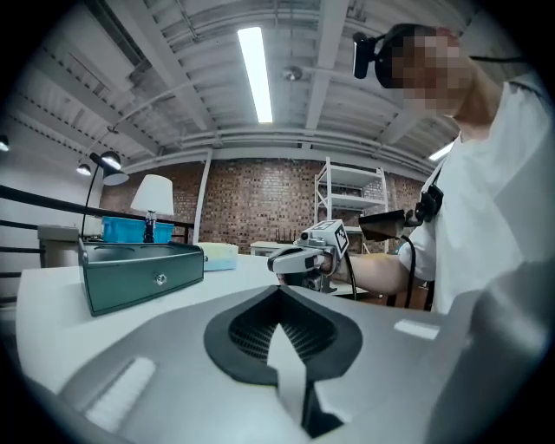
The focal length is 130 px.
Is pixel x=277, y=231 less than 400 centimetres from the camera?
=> yes
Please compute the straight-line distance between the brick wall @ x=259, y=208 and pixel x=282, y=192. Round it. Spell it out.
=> forty-nine centimetres
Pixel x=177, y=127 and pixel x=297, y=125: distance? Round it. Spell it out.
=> two hundred thirty-seven centimetres
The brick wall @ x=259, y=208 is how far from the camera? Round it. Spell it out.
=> two hundred twenty-eight centimetres
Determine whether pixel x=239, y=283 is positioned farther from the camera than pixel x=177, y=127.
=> no
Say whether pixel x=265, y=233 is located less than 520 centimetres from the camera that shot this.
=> yes
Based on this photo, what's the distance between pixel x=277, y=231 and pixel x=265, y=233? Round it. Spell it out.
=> twenty-one centimetres
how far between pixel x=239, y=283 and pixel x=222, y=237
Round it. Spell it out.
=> two hundred thirteen centimetres
